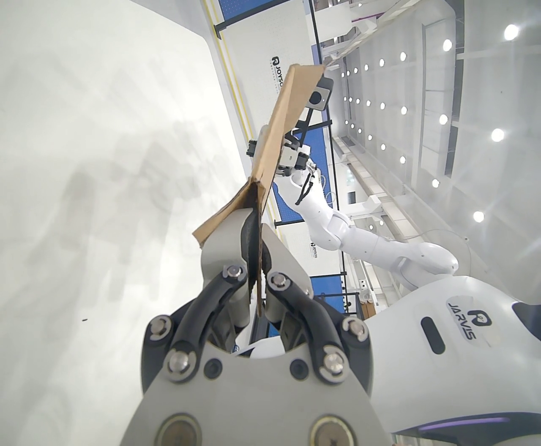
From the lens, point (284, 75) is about 99.3 inches away.
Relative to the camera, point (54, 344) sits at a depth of 5.9 inches.
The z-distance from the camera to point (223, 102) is 24.0 inches.
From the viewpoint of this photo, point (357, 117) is 245.1 inches away.
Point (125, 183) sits 9.6 inches from the camera.
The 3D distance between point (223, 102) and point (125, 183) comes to 19.4 inches.
